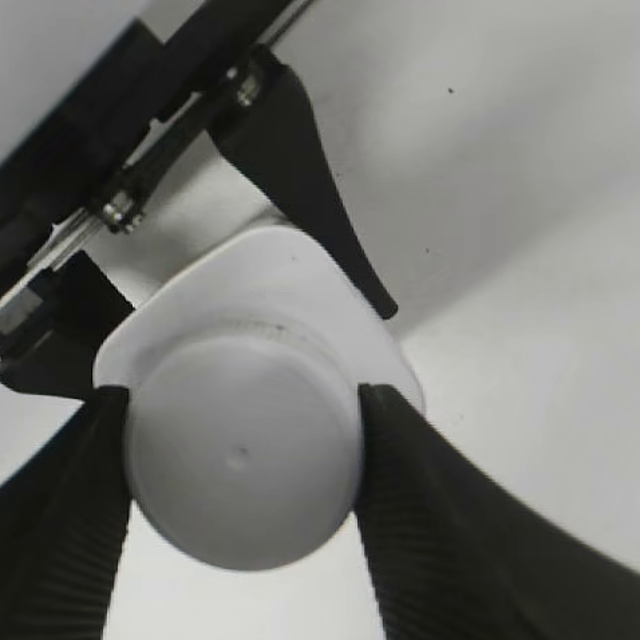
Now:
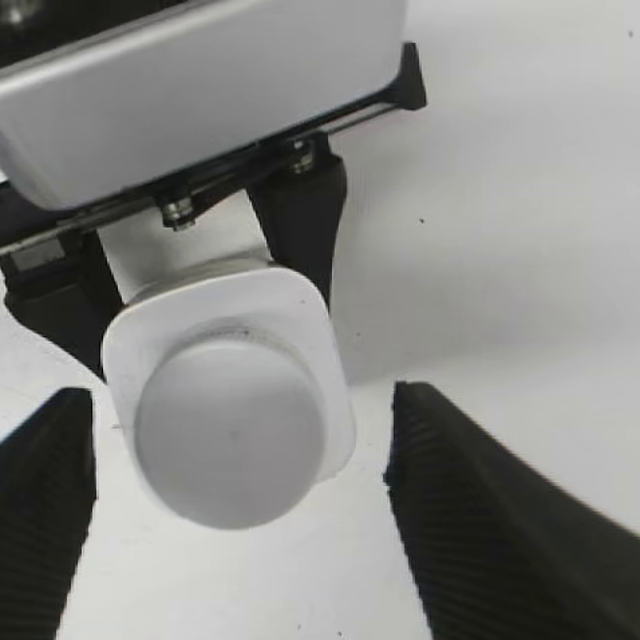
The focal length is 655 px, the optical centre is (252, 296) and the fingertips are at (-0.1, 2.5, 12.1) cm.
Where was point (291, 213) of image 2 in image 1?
[255, 156]
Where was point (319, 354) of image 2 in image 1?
[331, 315]
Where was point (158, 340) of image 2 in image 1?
[142, 364]
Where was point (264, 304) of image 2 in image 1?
[249, 278]
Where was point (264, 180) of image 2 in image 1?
[210, 130]
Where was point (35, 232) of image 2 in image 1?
[11, 284]
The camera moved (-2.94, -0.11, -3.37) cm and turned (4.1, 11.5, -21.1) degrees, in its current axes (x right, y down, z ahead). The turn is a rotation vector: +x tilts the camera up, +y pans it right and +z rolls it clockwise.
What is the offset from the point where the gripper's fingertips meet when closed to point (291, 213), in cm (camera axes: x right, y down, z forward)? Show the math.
Same point in image 1: (255, 156)
Lens distortion: small
Without the rotation = (255, 156) rotated by (-4.1, -11.5, 21.1) degrees = (168, 189)
Parallax in x = 168 - 291 = -123 px
Pixels from centre = 168 - 252 = -84 px
Depth = (focal length × move right - pixels from centre × move ahead) / parallax = (655 × (-2.94) - (-84) × (-3.37)) / (-123) = (-1925.7 - 283.08) / (-123) = -2208.78 / (-123) = 18.0 cm
Right of the camera = (x - centre x) × depth / focal length = (291 - 252) × 18.0 / 655 = 1.1 cm
Down from the camera = (y - centre y) × depth / focal length = (213 - 296) × 18.0 / 655 = -2.3 cm
From the fingertips = (right, down, depth) - fingertips = (1.1, -2.3, 18.0) - (-0.1, 2.5, 12.1) = (1.2, -4.8, 5.9) cm
Would closing now pinch that exact spot? no
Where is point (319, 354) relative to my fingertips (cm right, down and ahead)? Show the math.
Same point in image 1: (331, 315)
Lens distortion: small
Without the rotation = (331, 315) rotated by (-4.1, -11.5, 21.1) degrees = (181, 364)
Parallax in x = 181 - 319 = -138 px
Pixels from centre = 181 - 252 = -71 px
Depth = (focal length × move right - pixels from centre × move ahead) / parallax = (655 × (-2.94) - (-71) × (-3.37)) / (-138) = (-1925.7 - 239.27) / (-138) = -2164.97 / (-138) = 15.7 cm
Right of the camera = (x - centre x) × depth / focal length = (319 - 252) × 15.7 / 655 = 1.6 cm
Down from the camera = (y - centre y) × depth / focal length = (354 - 296) × 15.7 / 655 = 1.4 cm
From the fingertips = (right, down, depth) - fingertips = (1.6, 1.4, 15.7) - (-0.1, 2.5, 12.1) = (1.7, -1.1, 3.6) cm
Would closing now pinch that exact spot? no
